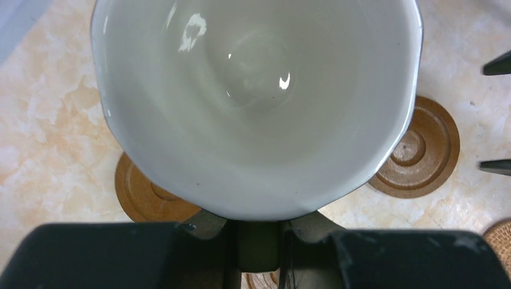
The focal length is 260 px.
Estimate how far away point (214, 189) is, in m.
0.078
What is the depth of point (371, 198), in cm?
28.5
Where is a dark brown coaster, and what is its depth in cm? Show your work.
Pixel: (417, 168)
Edge pixels: (399, 197), (447, 112)
Size in the image = sqrt((447 - 399)^2 + (197 - 112)^2) = 98 px
Physical size ≈ 10.2 cm
Depth = focal length * physical size / size in the image = 260 * 10.2 / 98 = 27.1 cm
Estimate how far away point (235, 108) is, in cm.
9.7
